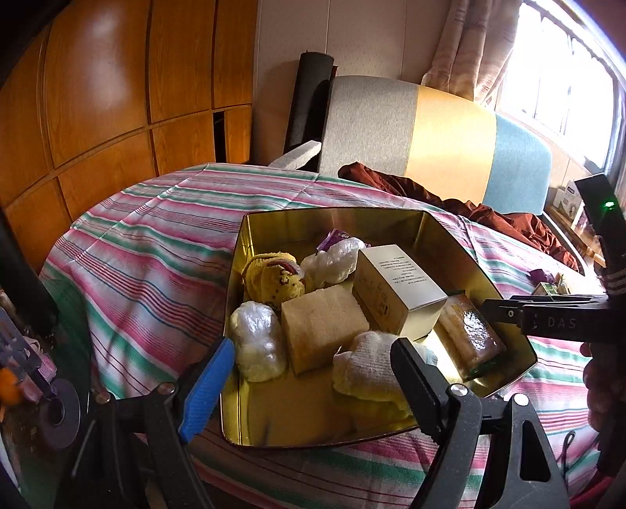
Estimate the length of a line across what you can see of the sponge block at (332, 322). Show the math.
True size ≈ 6.8 cm
Edges: (286, 341), (362, 311)
Size in the image = √((362 - 286)² + (341 - 311)²) = 82 px
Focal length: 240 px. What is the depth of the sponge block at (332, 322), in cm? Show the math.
Distance = focal length · true size / size in the image = 240 · 6.8 / 82 = 19.9 cm
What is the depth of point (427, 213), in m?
0.33
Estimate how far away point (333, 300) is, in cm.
20.9
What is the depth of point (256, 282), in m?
0.23
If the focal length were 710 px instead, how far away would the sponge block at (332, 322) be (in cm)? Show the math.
Distance = focal length · true size / size in the image = 710 · 6.8 / 82 = 58.9 cm
